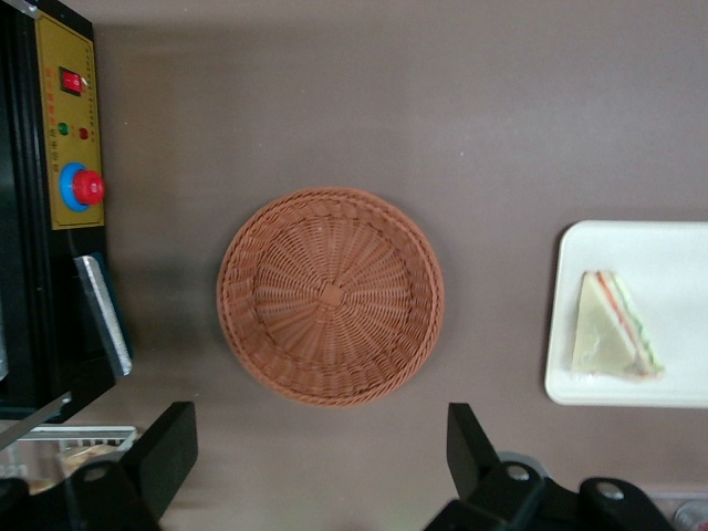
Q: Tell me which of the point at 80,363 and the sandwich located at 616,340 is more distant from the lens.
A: The sandwich located at 616,340
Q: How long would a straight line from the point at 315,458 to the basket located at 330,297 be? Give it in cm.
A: 26.5 cm
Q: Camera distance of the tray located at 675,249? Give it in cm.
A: 57.9 cm
